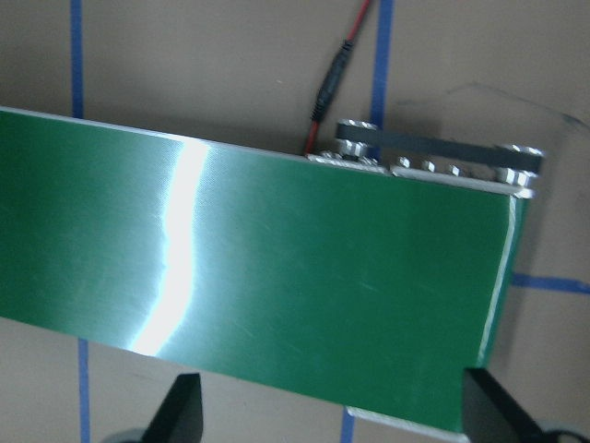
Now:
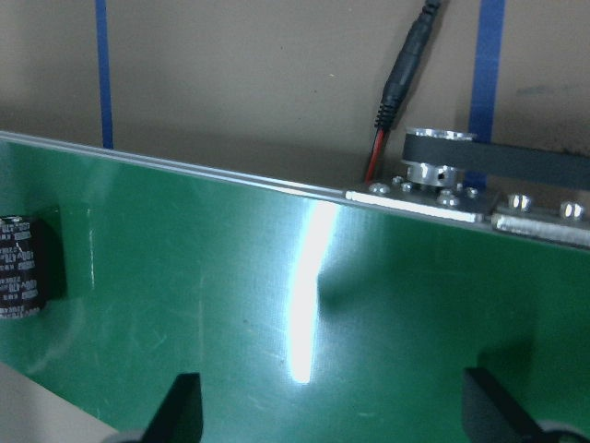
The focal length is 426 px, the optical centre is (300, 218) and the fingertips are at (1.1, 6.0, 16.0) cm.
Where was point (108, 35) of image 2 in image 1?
[82, 29]
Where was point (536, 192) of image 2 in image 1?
[409, 156]
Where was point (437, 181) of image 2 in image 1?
[356, 152]
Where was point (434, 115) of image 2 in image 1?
[348, 113]
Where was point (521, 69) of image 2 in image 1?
[399, 89]
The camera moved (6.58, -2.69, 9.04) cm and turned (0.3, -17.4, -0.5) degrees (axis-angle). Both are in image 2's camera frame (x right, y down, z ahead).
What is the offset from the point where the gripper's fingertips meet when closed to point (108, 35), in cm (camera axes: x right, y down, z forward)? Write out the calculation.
In image 1: (82, 29)
Lens distortion: small
With the camera's turn undone = (82, 29) rotated by (-0.3, 17.4, 0.5) degrees = (229, 49)
Disparity in x = 229 - 108 = 121 px
Pixels from centre = 229 - 300 = -71 px
Depth = (focal length * move right - pixels from centre * move ahead) / disparity = (426 * 6.58 - (-71) * 9.04) / 121 = (2803.08 - (-641.84)) / 121 = 3444.92 / 121 = 28.5 cm
Right of the camera = (x - centre x) * depth / focal length = (108 - 300) * 28.5 / 426 = -12.8 cm
Down from the camera = (y - centre y) * depth / focal length = (35 - 218) * 28.5 / 426 = -12.2 cm
Offset = (right, down, depth) - fingertips = (-12.8, -12.2, 28.5) - (1.1, 6.0, 16.0) = (-13.9, -18.2, 12.5) cm
Would the fingertips close on that exact spot? no
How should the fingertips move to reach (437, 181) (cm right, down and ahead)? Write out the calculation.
In image 1: (356, 152)
Lens distortion: small
With the camera's turn undone = (356, 152) rotated by (-0.3, 17.4, 0.5) degrees = (498, 149)
Disparity in x = 498 - 437 = 61 px
Pixels from centre = 498 - 300 = 198 px
Depth = (focal length * move right - pixels from centre * move ahead) / disparity = (426 * 6.58 - 198 * 9.04) / 61 = (2803.08 - 1789.92) / 61 = 1013.16 / 61 = 16.6 cm
Right of the camera = (x - centre x) * depth / focal length = (437 - 300) * 16.6 / 426 = 5.3 cm
Down from the camera = (y - centre y) * depth / focal length = (181 - 218) * 16.6 / 426 = -1.4 cm
Offset = (right, down, depth) - fingertips = (5.3, -1.4, 16.6) - (1.1, 6.0, 16.0) = (4.2, -7.4, 0.6) cm
Would the fingertips close on that exact spot? no
